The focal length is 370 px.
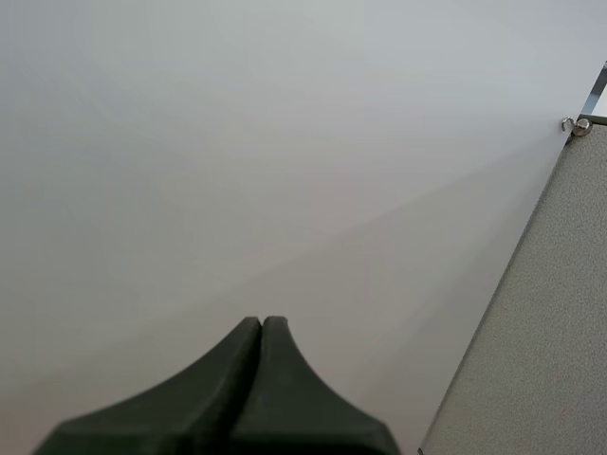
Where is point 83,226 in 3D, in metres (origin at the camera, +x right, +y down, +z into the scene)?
(-0.235, -0.006, 0.387)

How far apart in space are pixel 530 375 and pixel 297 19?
1.660ft

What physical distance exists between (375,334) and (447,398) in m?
0.21

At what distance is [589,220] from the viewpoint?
16.63 inches

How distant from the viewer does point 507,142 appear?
433 mm

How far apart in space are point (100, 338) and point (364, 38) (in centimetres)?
46.2

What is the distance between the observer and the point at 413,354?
0.56 m

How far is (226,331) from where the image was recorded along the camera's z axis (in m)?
0.48

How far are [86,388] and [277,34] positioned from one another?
49.9cm

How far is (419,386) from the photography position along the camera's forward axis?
59.1 centimetres

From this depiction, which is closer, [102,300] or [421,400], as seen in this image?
[102,300]

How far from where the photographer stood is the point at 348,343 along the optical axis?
1.723ft

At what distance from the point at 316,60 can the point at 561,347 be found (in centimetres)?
43.6

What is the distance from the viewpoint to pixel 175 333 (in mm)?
470

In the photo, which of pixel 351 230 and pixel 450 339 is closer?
pixel 351 230

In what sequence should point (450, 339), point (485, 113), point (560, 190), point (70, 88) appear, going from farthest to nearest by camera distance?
1. point (450, 339)
2. point (560, 190)
3. point (485, 113)
4. point (70, 88)

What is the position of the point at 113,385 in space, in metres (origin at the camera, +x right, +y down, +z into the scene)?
(-0.260, 0.209, 0.492)

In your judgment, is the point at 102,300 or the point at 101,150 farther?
the point at 102,300

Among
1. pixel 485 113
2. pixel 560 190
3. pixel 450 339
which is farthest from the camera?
pixel 450 339

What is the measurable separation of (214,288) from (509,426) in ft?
1.43

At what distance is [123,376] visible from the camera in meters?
0.49

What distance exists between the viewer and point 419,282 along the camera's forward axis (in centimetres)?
50.1

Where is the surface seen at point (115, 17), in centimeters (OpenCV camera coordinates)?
(-16.5, -18.5, 31.5)
